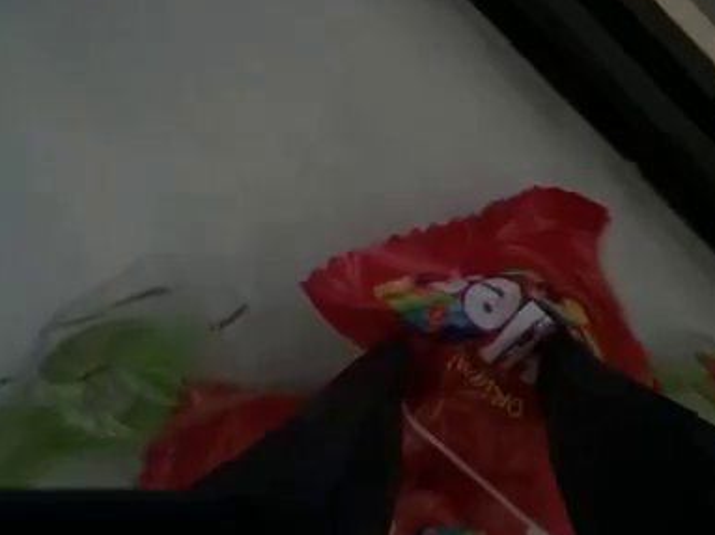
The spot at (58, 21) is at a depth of 124 mm.
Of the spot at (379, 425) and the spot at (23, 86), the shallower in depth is the spot at (379, 425).
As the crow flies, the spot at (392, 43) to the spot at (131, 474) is 100 mm.
